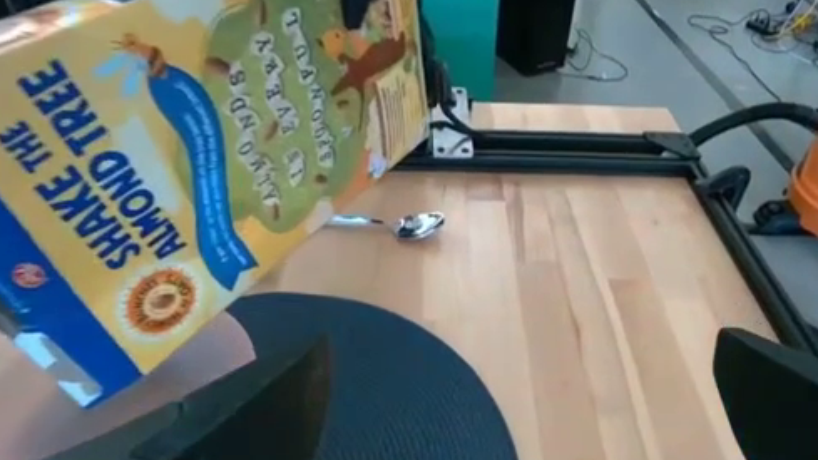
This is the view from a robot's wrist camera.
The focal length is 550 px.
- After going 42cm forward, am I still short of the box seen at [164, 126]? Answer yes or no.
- no
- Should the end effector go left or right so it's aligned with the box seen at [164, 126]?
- left
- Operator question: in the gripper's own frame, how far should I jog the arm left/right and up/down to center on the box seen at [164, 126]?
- left: 16.0cm and up: 2.7cm
